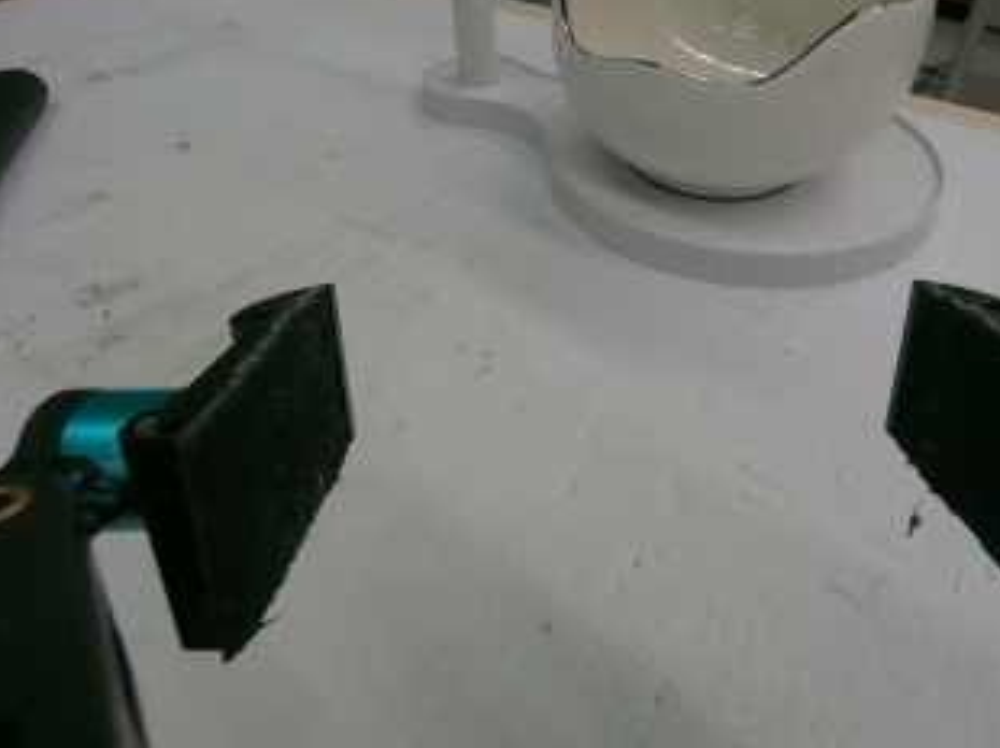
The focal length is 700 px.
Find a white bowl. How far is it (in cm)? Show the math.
Location: (733, 111)
Endpoints: (566, 87), (908, 87)
Apparent span = 908 − 566 = 342 px
True span ≈ 11.7 cm
Depth = focal length × true span ÷ apparent span = 700 × 11.7 ÷ 342 = 23.9 cm
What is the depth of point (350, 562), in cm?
17.4
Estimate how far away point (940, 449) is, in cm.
10.1
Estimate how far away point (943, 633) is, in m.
0.160
